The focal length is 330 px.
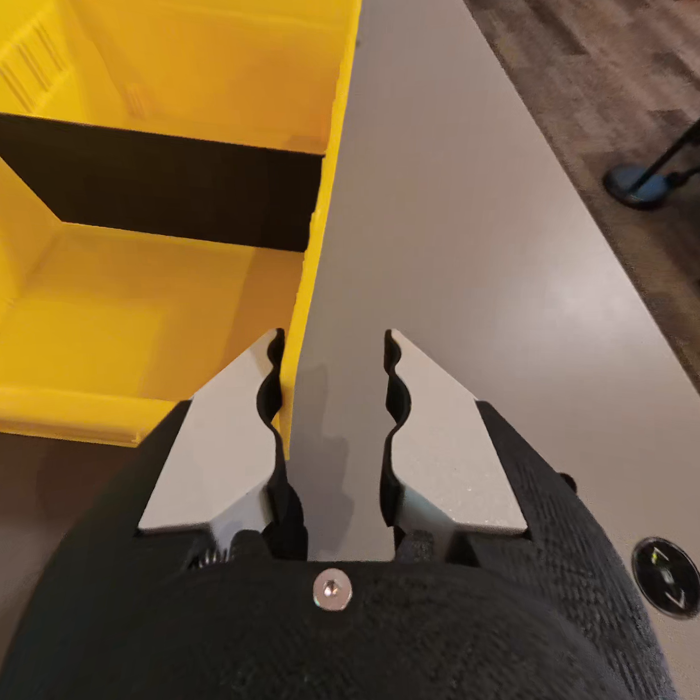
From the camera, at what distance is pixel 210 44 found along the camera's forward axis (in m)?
0.24

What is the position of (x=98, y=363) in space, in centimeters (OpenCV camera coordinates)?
(-15.0, 0.9, 19.0)

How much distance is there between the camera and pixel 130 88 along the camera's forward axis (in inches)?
10.12

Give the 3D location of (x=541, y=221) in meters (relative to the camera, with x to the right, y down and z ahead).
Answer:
(0.156, -0.105, 0.282)

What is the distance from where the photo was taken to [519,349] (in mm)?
226

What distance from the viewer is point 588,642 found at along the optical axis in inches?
1.87

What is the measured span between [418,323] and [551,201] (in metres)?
0.18

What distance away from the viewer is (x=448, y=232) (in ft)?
0.88

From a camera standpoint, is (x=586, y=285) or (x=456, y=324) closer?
(x=456, y=324)

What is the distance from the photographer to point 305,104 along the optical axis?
10.44 inches

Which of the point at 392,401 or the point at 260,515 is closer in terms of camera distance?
the point at 260,515

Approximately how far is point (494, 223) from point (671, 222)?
63.14 inches

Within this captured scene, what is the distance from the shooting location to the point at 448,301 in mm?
239

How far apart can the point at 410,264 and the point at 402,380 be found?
0.548ft

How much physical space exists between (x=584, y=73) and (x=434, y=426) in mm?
2519

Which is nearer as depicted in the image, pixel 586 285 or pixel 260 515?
pixel 260 515

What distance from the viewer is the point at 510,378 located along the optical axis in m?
0.22

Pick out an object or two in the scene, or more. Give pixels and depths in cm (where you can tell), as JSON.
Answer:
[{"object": "round black button", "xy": [668, 580], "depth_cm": 17.2}, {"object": "grey table", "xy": [453, 222], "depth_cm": 27.3}, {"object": "empty yellow bin", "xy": [325, 146]}]
